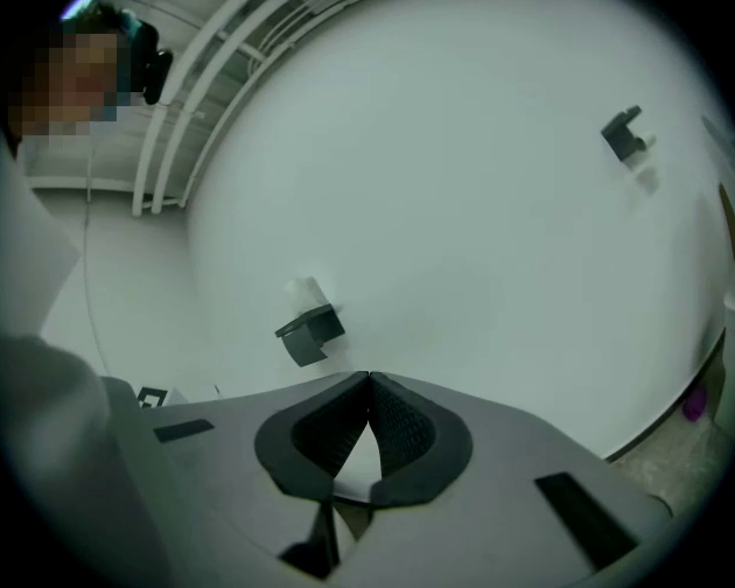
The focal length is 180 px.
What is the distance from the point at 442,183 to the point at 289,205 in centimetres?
50.3

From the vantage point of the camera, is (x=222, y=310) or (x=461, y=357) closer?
(x=461, y=357)

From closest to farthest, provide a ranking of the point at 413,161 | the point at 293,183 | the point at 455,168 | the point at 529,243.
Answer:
1. the point at 529,243
2. the point at 455,168
3. the point at 413,161
4. the point at 293,183

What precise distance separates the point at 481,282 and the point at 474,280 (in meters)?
0.02

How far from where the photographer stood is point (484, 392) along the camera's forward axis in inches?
14.96

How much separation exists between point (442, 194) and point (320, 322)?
1.525 feet

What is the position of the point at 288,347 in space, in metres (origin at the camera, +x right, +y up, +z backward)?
(-0.243, -0.166, -0.511)

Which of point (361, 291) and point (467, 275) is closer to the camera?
point (467, 275)

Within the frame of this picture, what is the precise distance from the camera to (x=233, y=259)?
0.76m

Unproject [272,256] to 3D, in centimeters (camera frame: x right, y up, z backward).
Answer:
(-36.8, 14.5, -62.5)

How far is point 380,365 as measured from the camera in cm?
49.5

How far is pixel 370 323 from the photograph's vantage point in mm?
490

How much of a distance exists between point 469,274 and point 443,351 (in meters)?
0.20

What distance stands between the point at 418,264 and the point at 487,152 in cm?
33.2

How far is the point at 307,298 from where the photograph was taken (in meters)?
0.46

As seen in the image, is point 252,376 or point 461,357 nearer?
point 461,357

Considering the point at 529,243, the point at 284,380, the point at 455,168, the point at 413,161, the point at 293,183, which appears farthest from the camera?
the point at 284,380

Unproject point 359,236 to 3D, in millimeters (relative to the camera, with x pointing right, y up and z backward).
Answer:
(-21, 158, -467)

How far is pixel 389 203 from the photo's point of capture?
0.42m

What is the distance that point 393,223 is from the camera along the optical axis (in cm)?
42.4

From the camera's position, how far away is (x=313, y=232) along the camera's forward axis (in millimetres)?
530

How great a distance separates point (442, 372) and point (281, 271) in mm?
620

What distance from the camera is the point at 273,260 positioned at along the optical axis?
24.57 inches
